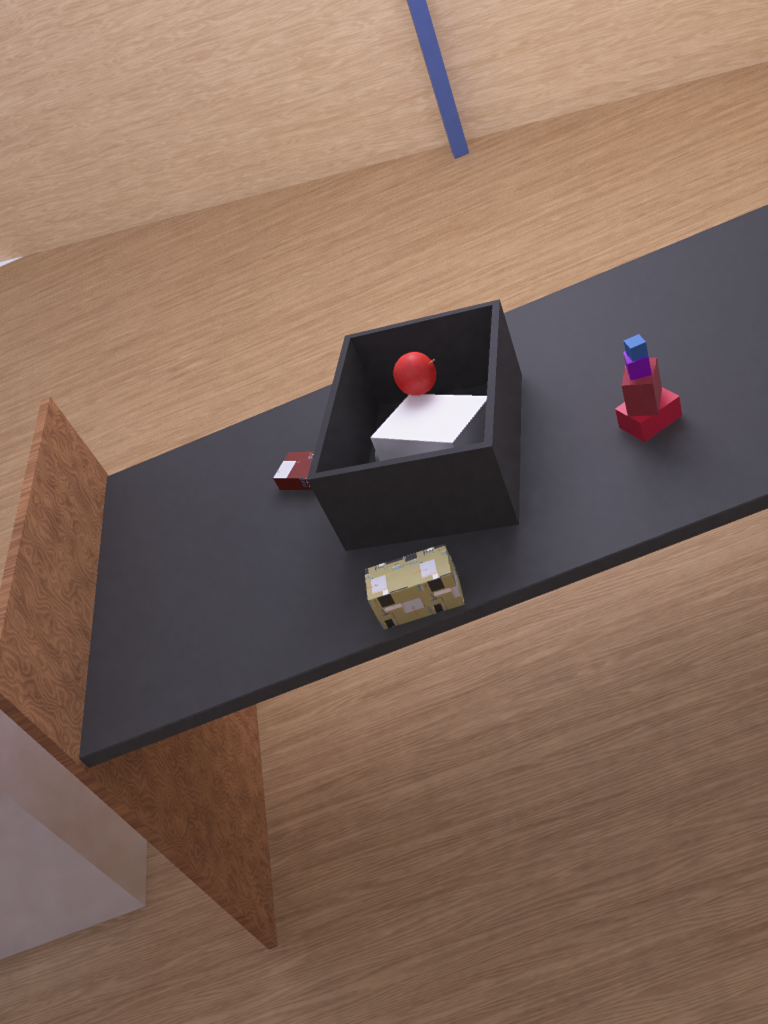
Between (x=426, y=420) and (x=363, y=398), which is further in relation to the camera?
(x=363, y=398)

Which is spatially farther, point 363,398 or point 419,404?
point 363,398

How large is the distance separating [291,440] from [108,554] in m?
0.424

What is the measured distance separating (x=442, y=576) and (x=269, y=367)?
2.450m

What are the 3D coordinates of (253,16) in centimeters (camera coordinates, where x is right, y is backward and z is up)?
(-63.4, -431.0, 240.9)

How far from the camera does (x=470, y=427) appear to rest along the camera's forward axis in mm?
1444

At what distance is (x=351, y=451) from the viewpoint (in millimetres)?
1575

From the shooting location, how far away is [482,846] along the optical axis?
185.9 centimetres

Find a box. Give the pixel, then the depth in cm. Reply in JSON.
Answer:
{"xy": [431, 425], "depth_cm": 146.8}

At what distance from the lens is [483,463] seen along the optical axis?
4.364 feet

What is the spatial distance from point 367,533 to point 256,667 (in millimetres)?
282

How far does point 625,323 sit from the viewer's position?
1.694 metres

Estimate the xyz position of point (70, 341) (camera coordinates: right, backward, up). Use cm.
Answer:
(-157.1, -444.2, 85.4)

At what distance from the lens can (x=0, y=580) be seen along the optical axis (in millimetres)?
3160

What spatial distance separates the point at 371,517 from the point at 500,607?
261 mm

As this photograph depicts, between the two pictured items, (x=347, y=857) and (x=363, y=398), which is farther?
(x=347, y=857)

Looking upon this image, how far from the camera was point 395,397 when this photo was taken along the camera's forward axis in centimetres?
175.2

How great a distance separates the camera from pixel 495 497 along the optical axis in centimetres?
137.7
